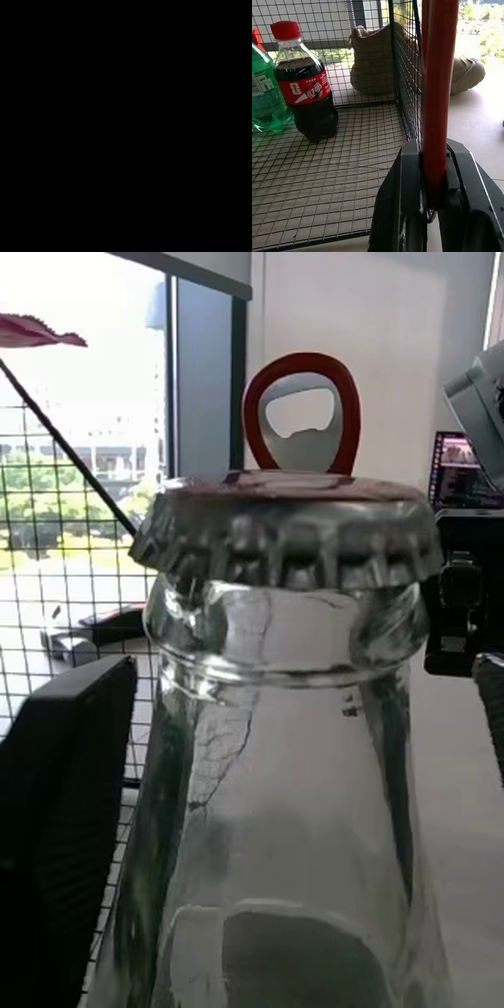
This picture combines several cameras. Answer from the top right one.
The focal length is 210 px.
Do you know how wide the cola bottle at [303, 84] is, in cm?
roughly 5.8 cm
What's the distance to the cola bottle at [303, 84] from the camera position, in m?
roughly 0.252 m
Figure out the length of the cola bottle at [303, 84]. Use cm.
roughly 15.8 cm
